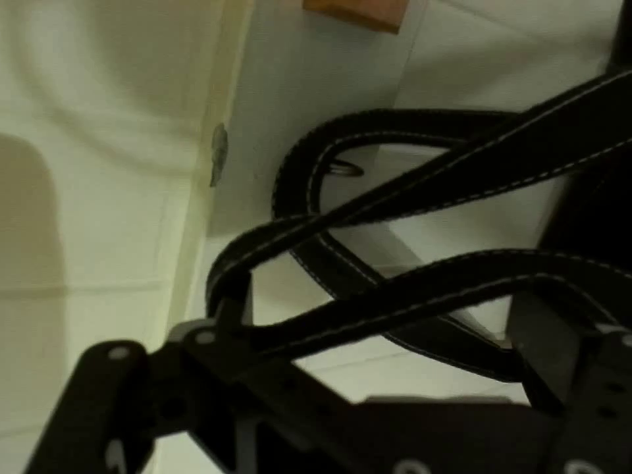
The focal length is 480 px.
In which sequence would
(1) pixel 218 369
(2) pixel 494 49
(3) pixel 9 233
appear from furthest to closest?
1. (2) pixel 494 49
2. (3) pixel 9 233
3. (1) pixel 218 369

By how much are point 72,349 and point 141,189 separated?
9.1 centimetres

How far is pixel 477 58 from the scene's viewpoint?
0.300 meters

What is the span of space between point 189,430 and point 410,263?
239 millimetres

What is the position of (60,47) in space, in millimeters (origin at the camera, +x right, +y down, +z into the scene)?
(-96, -71, 176)

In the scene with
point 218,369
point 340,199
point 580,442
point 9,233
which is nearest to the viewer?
point 580,442

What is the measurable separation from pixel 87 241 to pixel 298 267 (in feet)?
0.361

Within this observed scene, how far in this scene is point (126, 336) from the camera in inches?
9.82

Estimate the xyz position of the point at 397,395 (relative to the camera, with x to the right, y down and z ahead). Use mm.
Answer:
(66, 128, 394)

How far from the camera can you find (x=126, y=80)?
19.4 cm

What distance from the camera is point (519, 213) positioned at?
378 mm

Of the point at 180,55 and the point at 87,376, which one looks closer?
the point at 87,376

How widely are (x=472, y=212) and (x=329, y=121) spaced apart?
0.528ft

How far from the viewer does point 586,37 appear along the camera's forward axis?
1.124ft

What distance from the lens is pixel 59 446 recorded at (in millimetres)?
78

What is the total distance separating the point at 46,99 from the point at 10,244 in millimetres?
64

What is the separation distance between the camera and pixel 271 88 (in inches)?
8.13

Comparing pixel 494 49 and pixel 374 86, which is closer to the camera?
pixel 374 86

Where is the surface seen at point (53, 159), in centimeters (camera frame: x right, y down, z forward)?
(-10.8, -3.2, 19.2)

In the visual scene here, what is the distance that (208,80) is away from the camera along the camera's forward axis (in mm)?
212

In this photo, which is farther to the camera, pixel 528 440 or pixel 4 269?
pixel 4 269

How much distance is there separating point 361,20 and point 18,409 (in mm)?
246

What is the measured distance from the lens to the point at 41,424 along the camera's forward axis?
0.805 ft
